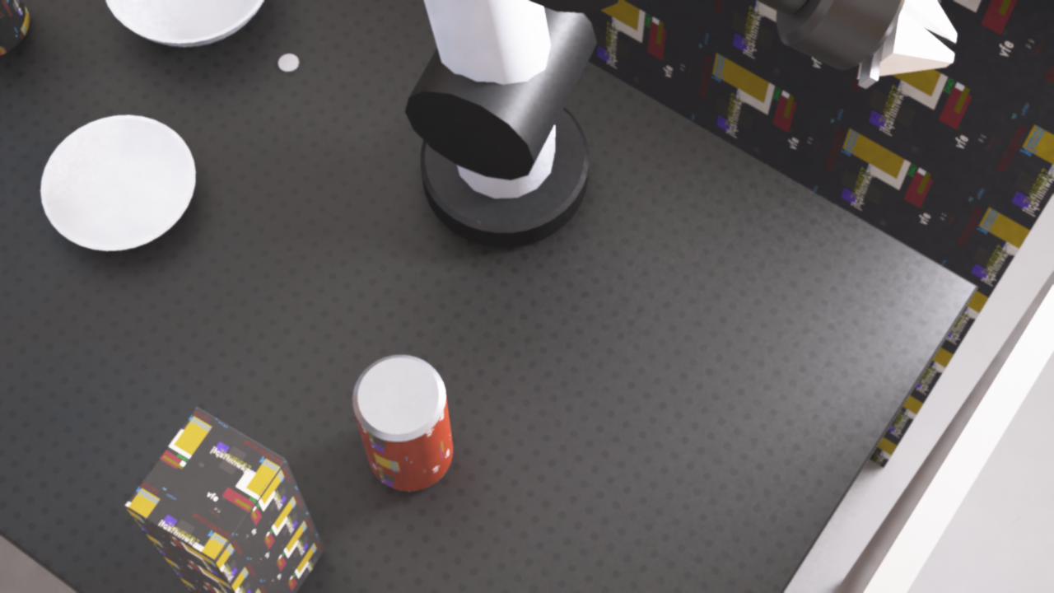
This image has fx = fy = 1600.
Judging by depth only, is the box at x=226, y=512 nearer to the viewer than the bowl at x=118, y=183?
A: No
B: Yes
B
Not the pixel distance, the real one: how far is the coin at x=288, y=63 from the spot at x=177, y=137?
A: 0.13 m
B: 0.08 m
A
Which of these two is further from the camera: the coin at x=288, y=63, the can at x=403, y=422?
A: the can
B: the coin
B
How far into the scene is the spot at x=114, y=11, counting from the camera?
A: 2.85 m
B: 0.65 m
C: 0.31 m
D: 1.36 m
D
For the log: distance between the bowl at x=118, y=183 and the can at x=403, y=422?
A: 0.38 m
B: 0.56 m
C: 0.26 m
A
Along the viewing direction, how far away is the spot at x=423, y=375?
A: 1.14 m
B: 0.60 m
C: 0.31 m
A
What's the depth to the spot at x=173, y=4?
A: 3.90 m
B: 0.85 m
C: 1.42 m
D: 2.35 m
C
